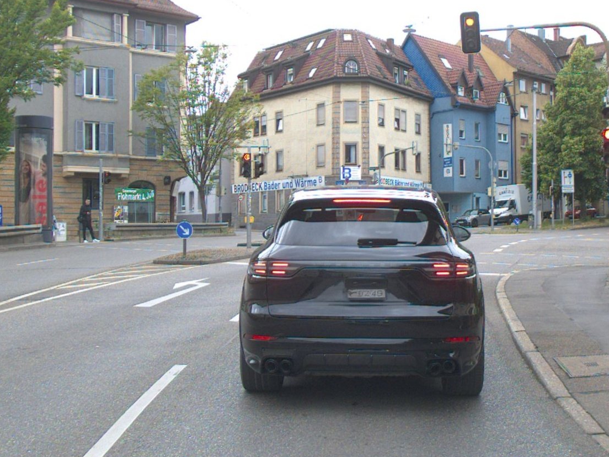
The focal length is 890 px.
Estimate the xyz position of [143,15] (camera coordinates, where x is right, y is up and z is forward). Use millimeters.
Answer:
(-10369, 13133, 57918)

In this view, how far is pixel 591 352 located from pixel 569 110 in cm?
5941

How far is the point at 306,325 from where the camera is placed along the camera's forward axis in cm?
649

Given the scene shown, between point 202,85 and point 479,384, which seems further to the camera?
point 202,85

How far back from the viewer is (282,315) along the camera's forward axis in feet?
22.2

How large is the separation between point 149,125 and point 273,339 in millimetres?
52953

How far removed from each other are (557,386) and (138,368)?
3750mm

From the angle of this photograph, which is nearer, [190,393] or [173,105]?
[190,393]

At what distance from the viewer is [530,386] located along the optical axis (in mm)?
7515

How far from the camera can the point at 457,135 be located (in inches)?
3097

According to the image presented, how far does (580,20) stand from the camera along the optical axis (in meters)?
21.2

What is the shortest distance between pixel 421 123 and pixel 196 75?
29.6 meters

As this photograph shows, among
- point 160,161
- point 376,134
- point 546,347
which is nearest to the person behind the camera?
point 546,347

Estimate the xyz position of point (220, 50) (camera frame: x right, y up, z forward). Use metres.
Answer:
(-4.94, 9.99, 52.50)

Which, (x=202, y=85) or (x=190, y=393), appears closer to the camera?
(x=190, y=393)

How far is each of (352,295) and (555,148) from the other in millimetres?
62325

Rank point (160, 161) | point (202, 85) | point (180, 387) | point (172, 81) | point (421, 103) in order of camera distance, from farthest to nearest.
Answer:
point (421, 103) → point (172, 81) → point (202, 85) → point (160, 161) → point (180, 387)

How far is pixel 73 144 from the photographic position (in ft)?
178

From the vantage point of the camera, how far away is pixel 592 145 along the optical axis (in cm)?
6346

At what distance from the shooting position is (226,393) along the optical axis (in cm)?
713

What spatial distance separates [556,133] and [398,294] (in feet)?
204

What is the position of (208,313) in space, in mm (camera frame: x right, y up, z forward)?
(-1295, -1099, 12218)

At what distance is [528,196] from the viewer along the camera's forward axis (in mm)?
77626
